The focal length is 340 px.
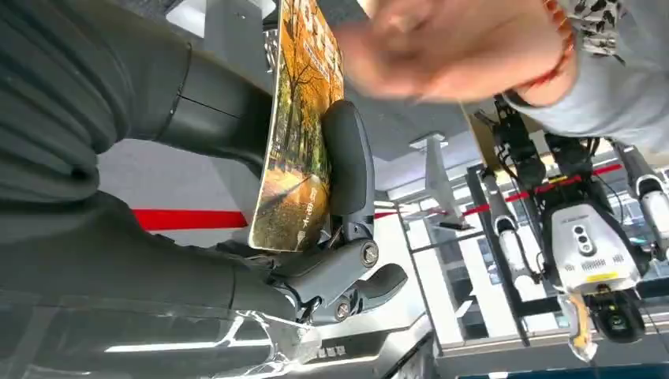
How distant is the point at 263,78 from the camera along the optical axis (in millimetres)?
1223

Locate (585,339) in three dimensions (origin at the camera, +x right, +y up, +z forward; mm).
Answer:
(1112, -656, 1499)

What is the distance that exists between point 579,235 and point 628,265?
20.6 centimetres

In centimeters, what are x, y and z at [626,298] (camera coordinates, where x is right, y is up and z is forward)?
(132.5, -48.3, 154.0)

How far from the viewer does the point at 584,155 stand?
1.542 metres

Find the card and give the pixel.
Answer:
[298, 133]

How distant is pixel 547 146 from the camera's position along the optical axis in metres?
1.735

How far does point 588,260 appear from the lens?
1486 millimetres

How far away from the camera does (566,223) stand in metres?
1.553

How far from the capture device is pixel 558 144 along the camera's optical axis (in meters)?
1.624

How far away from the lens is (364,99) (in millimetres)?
2424

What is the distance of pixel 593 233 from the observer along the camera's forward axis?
1.488 meters
